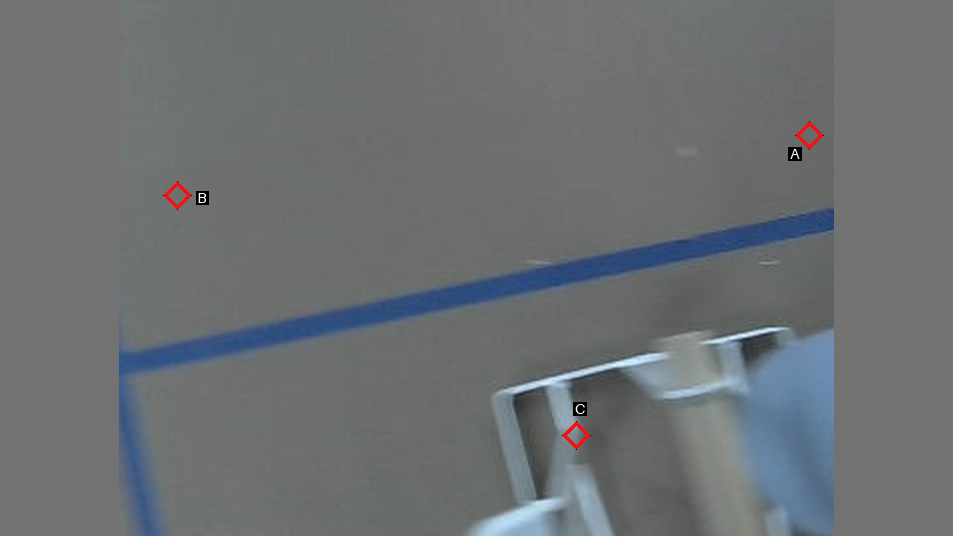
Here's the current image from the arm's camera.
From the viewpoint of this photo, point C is 413 mm away.
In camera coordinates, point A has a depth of 409 mm.
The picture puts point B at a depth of 443 mm.
